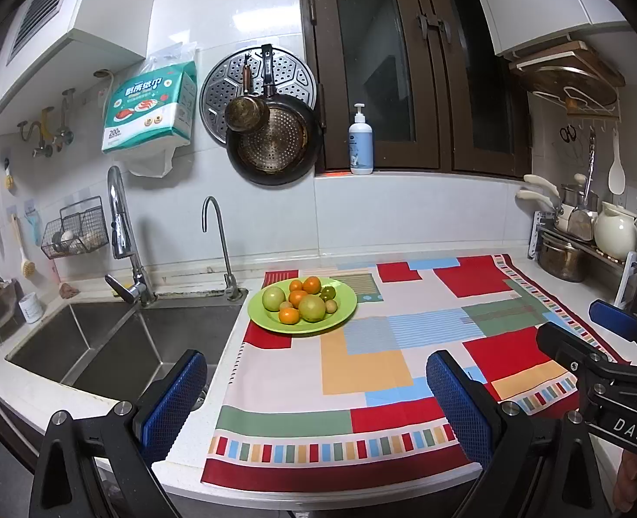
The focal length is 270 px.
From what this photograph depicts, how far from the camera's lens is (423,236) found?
70.1 cm

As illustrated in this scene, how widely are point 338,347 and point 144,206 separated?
64.8 centimetres

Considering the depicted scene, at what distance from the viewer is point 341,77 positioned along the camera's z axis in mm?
605

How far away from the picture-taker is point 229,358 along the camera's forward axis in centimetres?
39.4

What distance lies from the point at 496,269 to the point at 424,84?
0.567 metres

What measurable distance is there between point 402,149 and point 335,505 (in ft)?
2.553

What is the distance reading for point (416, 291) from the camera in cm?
57.4

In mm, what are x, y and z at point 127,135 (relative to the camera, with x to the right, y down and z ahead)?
(-444, -299, 458)

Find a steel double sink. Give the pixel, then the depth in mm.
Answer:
(115, 346), 471 mm

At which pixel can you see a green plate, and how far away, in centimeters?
[346, 313], 48.2 centimeters

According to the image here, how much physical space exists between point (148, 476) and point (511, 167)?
1.012 metres

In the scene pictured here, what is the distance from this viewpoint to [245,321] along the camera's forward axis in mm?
502

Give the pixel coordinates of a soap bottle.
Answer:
[360, 143]

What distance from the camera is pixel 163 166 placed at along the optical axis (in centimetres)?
55.6

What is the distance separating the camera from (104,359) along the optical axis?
41.9 cm

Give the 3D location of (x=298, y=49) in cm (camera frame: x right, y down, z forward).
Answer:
(-4.9, -52.5, 51.8)

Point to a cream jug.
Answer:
[615, 234]

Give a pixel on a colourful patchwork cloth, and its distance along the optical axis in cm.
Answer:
(363, 372), 35.9 cm

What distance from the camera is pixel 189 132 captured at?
546 mm

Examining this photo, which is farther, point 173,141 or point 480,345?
point 173,141

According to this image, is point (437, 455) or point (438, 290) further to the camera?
point (438, 290)

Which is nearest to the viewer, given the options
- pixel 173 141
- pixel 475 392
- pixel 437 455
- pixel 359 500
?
pixel 475 392
